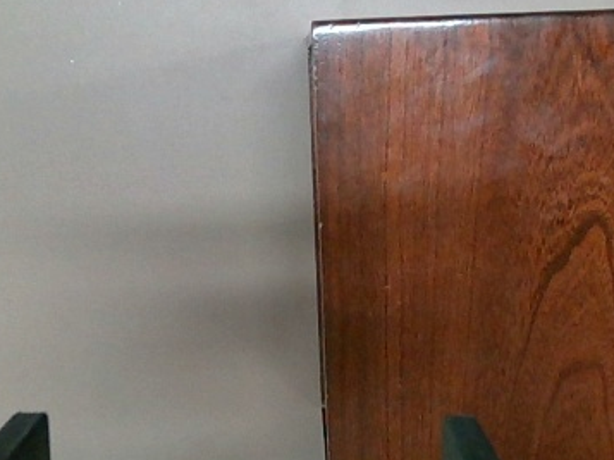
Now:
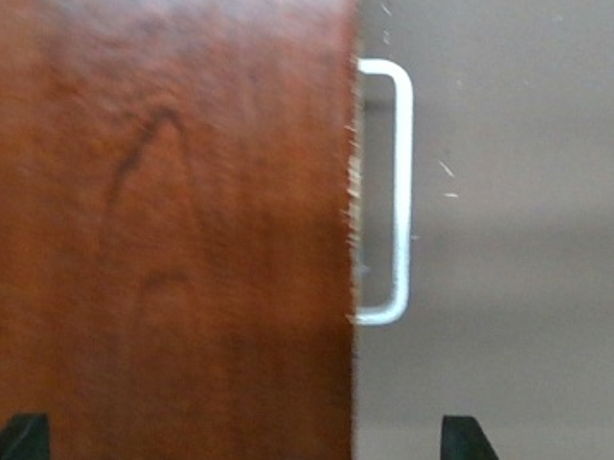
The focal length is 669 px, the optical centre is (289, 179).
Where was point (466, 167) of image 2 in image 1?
out of view
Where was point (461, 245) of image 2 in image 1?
out of view
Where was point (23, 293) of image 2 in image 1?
[445, 388]
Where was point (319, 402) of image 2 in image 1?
out of view
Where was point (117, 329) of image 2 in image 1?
[532, 417]
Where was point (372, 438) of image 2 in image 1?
out of view
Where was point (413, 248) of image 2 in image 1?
out of view
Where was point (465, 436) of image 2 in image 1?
on the gripper
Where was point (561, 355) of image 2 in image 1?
out of view
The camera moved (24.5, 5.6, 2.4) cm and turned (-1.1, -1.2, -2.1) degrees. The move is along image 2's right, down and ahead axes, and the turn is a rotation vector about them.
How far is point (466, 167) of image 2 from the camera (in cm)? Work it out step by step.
Match in image 1: out of view, so can't triangulate
Depth ≈ 56.3 cm
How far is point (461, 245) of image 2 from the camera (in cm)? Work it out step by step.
Match in image 1: out of view, so can't triangulate
Depth ≈ 57.6 cm
